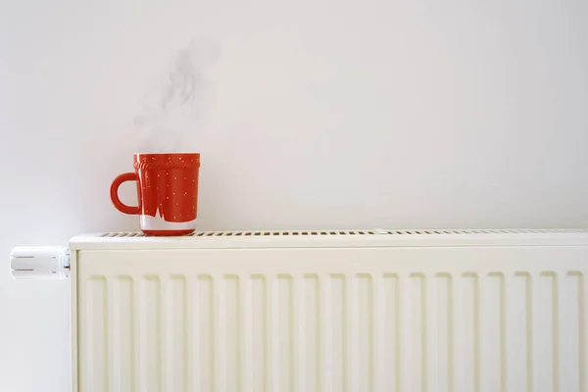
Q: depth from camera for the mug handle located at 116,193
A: 107.5 cm
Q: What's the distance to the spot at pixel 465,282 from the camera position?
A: 104.6 cm
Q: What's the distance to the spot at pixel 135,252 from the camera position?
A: 102.7 cm
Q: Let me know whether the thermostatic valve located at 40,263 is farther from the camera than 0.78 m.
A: yep
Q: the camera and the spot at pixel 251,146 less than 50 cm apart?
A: nope
